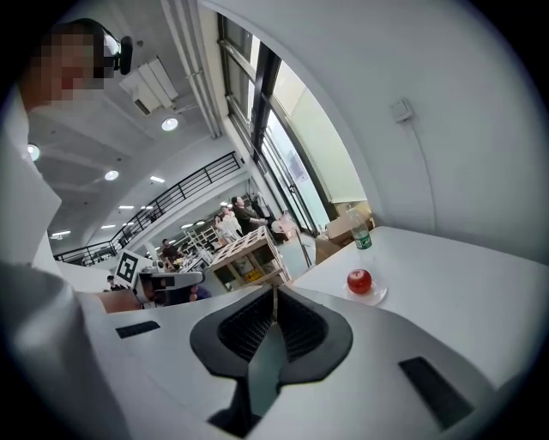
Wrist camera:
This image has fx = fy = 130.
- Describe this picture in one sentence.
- A fisheye view from a gripper shows a white table with a red apple on a clear plate and a bottle, in a bright indoor space with large windows and people in the background.
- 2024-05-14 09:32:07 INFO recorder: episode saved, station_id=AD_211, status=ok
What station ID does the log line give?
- AD_211
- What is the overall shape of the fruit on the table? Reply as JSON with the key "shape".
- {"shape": "round"}
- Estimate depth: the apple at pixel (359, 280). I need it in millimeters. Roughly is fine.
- 329 mm.
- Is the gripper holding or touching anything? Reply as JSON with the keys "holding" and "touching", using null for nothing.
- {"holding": null, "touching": null}
